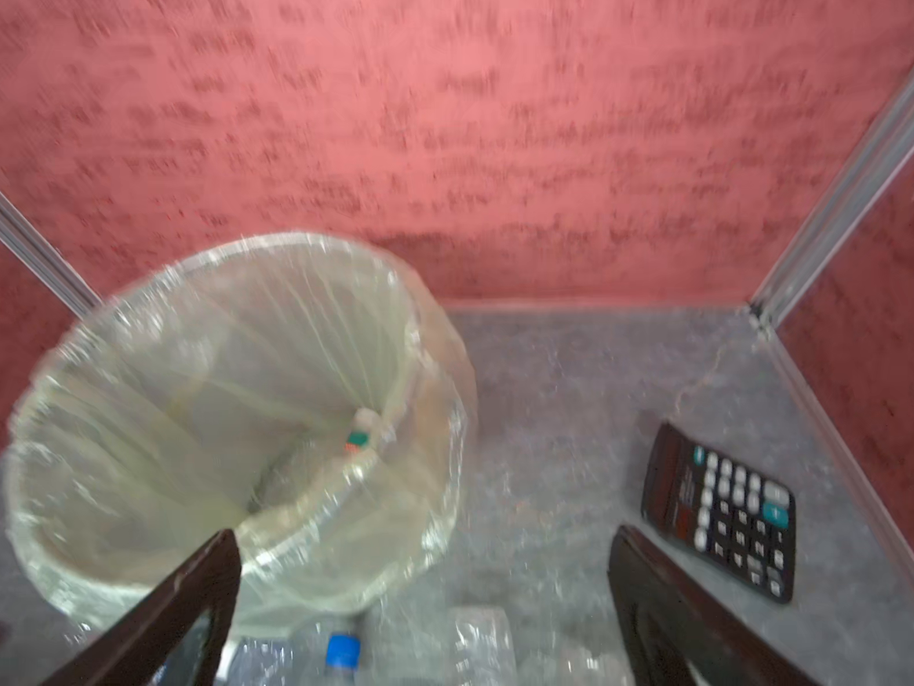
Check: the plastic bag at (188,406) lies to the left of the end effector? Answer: yep
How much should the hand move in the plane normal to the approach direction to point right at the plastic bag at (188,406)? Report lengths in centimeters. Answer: 22.4 cm to the left and 14.0 cm down
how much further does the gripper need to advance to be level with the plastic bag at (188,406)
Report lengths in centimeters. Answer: 24.1 cm
